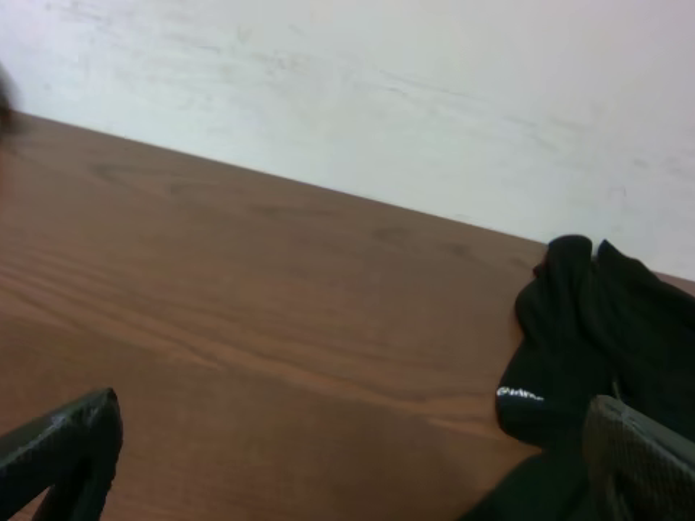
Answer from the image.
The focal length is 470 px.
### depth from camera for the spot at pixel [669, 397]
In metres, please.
0.369 m.

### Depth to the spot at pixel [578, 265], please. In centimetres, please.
52.2 cm.

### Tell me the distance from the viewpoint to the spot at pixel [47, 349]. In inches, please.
12.1 in.

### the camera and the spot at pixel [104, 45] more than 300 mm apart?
Yes.

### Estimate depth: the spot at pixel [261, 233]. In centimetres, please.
49.0 cm.

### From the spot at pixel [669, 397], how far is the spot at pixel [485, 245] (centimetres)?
25.8 cm.

